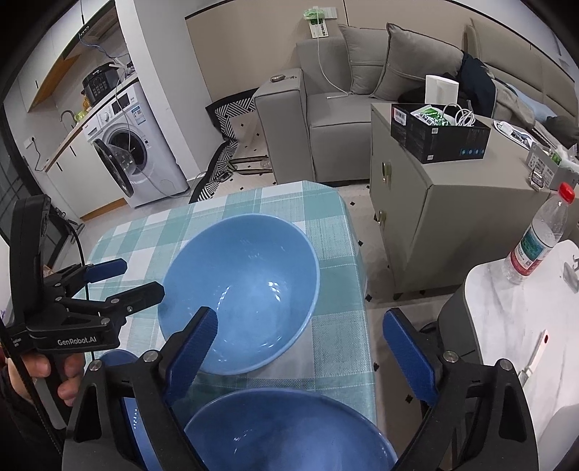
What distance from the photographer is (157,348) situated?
0.25 metres

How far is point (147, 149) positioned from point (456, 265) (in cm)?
158.4

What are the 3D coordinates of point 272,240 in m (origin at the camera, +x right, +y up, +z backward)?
(-0.030, 0.011, -0.241)

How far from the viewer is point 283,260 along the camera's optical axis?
24.0 centimetres

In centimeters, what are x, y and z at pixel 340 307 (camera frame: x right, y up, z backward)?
(4.7, -6.6, -25.1)

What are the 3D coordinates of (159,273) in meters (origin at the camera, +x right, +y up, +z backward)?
(-0.249, -0.040, -0.334)

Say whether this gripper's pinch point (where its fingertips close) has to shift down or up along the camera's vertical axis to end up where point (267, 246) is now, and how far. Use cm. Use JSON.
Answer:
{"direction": "up", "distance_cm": 4.2}

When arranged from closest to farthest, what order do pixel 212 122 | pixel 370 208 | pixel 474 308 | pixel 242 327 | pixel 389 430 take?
pixel 242 327
pixel 474 308
pixel 389 430
pixel 370 208
pixel 212 122

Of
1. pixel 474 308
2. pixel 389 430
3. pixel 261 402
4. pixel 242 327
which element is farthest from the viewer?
pixel 389 430

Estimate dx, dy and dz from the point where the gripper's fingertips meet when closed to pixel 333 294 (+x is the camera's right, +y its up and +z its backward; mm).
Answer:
(39, -15, -134)

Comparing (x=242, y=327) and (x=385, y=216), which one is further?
(x=385, y=216)

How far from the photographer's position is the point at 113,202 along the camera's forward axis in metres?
1.47

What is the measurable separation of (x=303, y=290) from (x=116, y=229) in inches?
23.15

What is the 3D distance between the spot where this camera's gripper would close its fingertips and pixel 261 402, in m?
0.09

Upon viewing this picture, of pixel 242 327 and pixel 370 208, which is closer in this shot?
pixel 242 327

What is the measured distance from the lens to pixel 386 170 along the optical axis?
1.626 feet

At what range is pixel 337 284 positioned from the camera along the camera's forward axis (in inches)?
10.61

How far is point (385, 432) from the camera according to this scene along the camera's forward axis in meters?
0.45

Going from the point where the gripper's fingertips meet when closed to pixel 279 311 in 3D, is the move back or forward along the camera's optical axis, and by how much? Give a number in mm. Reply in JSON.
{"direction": "forward", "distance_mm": 116}

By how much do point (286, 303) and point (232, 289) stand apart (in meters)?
0.07

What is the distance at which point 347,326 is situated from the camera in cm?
23.6

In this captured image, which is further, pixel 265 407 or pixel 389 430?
pixel 389 430

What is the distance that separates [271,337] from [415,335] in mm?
182

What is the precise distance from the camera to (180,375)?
66mm

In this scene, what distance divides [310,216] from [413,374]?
0.30m

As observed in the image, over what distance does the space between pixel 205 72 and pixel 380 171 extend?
147.6cm

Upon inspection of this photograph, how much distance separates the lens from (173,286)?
21.3cm
